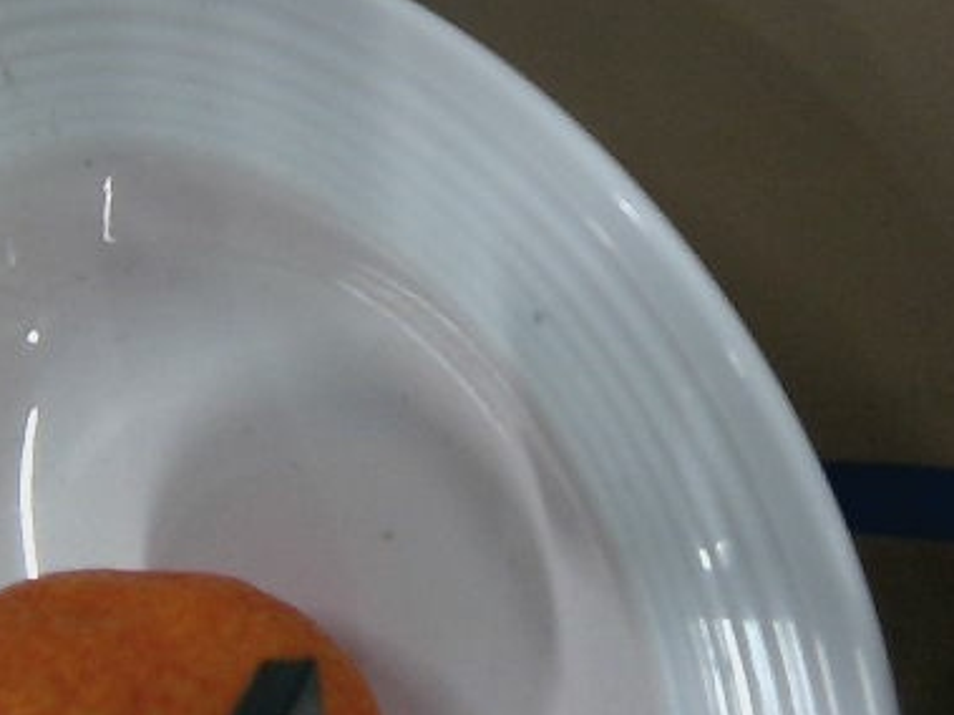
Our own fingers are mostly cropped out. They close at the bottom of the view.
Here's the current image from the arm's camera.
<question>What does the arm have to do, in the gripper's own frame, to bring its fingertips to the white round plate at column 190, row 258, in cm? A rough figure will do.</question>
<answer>In the end effector's frame, the offset from the fingertips to the white round plate at column 190, row 258 is 7 centimetres to the left, 6 centimetres up and 2 centimetres forward.</answer>
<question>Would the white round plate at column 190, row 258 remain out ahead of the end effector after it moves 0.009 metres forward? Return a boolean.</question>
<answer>true</answer>
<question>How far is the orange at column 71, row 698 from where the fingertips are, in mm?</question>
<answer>About 77 millimetres from the orange at column 71, row 698.</answer>
